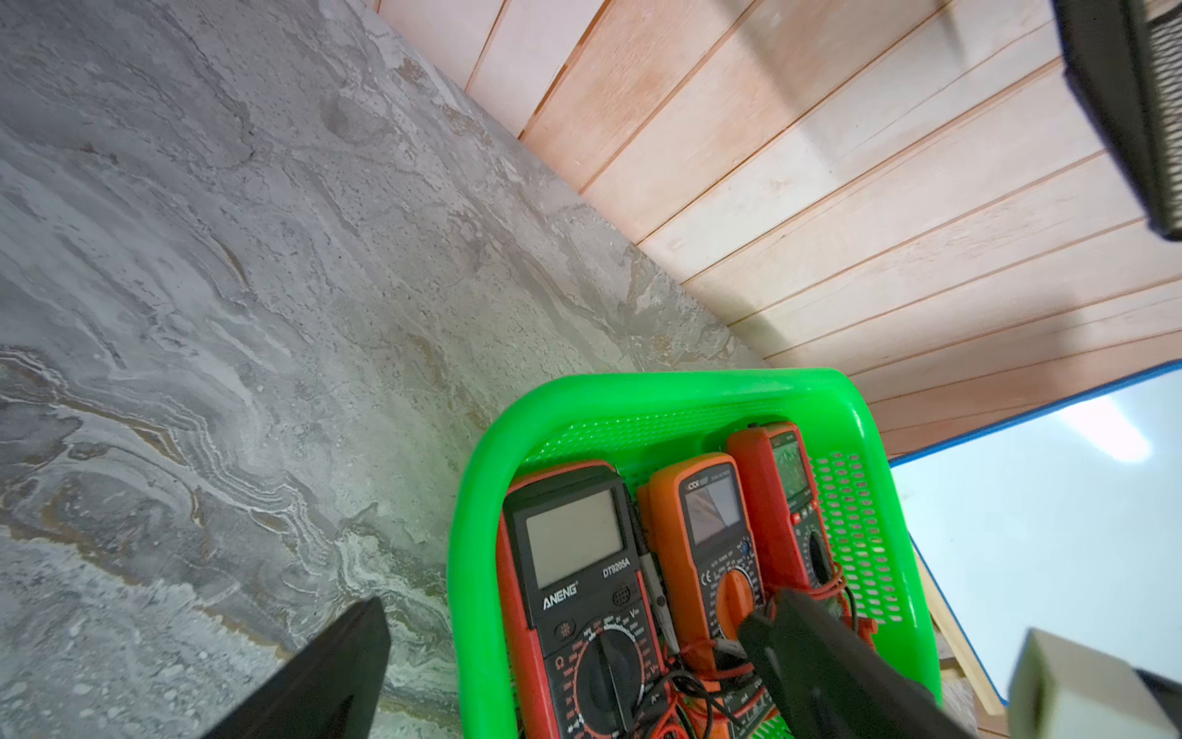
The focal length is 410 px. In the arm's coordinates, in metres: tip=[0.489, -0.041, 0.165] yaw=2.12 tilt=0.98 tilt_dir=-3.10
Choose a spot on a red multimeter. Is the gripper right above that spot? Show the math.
Red multimeter: pixel (580, 632)
Going straight down, the gripper lands at: (486, 589)
Error right in the picture ≈ 0.079 m
Error up in the picture ≈ -0.028 m
Picture right, in the arm's axes = (cos(yaw), sin(yaw)) = (cos(2.12), sin(2.12)) = (-0.522, 0.853)
Picture up, in the arm's axes = (-sin(yaw), cos(yaw)) = (-0.853, -0.522)
Move = error right * picture right + error up * picture up = 0.079 * (-0.522, 0.853) + (-0.028) * (-0.853, -0.522) = (-0.017, 0.082) m
Target = tip + move = (0.489, -0.041) + (-0.017, 0.082) = (0.472, 0.041) m
Length of the move = sqrt((-0.017)^2 + 0.082^2) = 0.084 m
Lined up (within 0.02 m)? 0.084 >= 0.02, so no
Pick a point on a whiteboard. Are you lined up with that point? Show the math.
Whiteboard: pixel (1040, 504)
Going straight down, the gripper lands at: (486, 589)
Error right in the picture ≈ 0.436 m
Error up in the picture ≈ 0.037 m
Picture right, in the arm's axes = (cos(yaw), sin(yaw)) = (cos(2.12), sin(2.12)) = (-0.522, 0.853)
Picture up, in the arm's axes = (-sin(yaw), cos(yaw)) = (-0.853, -0.522)
Move = error right * picture right + error up * picture up = 0.436 * (-0.522, 0.853) + 0.037 * (-0.853, -0.522) = (-0.259, 0.353) m
Target = tip + move = (0.489, -0.041) + (-0.259, 0.353) = (0.230, 0.312) m
Length of the move = sqrt((-0.259)^2 + 0.353^2) = 0.438 m
Lined up (within 0.02 m)? 0.438 >= 0.02, so no
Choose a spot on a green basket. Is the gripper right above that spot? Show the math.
Green basket: pixel (662, 414)
Going straight down, the gripper lands at: (486, 589)
Error right in the picture ≈ 0.100 m
Error up in the picture ≈ 0.073 m
Picture right, in the arm's axes = (cos(yaw), sin(yaw)) = (cos(2.12), sin(2.12)) = (-0.522, 0.853)
Picture up, in the arm's axes = (-sin(yaw), cos(yaw)) = (-0.853, -0.522)
Move = error right * picture right + error up * picture up = 0.100 * (-0.522, 0.853) + 0.073 * (-0.853, -0.522) = (-0.114, 0.047) m
Target = tip + move = (0.489, -0.041) + (-0.114, 0.047) = (0.375, 0.006) m
Length of the move = sqrt((-0.114)^2 + 0.047^2) = 0.123 m
Lined up (within 0.02 m)? 0.123 >= 0.02, so no
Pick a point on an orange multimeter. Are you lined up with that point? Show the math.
Orange multimeter: pixel (699, 537)
Going straight down, the gripper lands at: (486, 589)
Error right in the picture ≈ 0.165 m
Error up in the picture ≈ 0.014 m
Picture right, in the arm's axes = (cos(yaw), sin(yaw)) = (cos(2.12), sin(2.12)) = (-0.522, 0.853)
Picture up, in the arm's axes = (-sin(yaw), cos(yaw)) = (-0.853, -0.522)
Move = error right * picture right + error up * picture up = 0.165 * (-0.522, 0.853) + 0.014 * (-0.853, -0.522) = (-0.098, 0.133) m
Target = tip + move = (0.489, -0.041) + (-0.098, 0.133) = (0.391, 0.092) m
Length of the move = sqrt((-0.098)^2 + 0.133^2) = 0.165 m
Lined up (within 0.02 m)? 0.165 >= 0.02, so no
